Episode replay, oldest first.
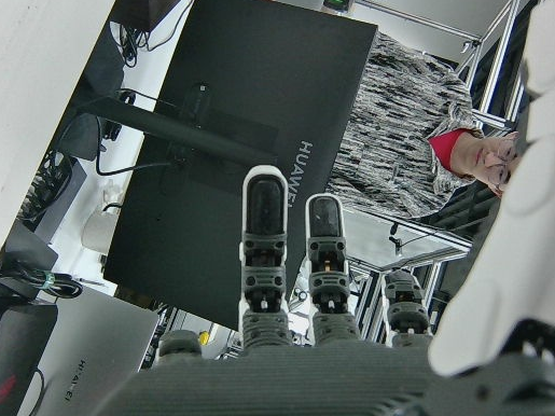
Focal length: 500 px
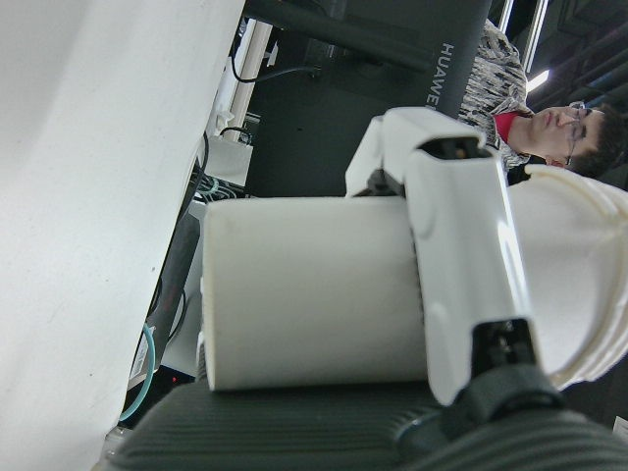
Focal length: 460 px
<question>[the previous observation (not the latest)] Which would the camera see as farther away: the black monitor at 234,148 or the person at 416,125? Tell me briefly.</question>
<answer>The person.</answer>
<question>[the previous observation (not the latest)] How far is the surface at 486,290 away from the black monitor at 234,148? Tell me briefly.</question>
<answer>My estimate is 650 mm.</answer>
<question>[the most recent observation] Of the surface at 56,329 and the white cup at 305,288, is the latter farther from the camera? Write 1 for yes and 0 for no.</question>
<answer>0</answer>
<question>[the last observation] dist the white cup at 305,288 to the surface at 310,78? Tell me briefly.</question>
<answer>It's about 701 mm.</answer>
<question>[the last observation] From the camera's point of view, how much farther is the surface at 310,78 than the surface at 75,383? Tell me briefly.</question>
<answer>387 mm behind.</answer>
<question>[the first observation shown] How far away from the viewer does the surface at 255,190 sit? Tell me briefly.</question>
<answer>Roughly 205 mm from the viewpoint.</answer>
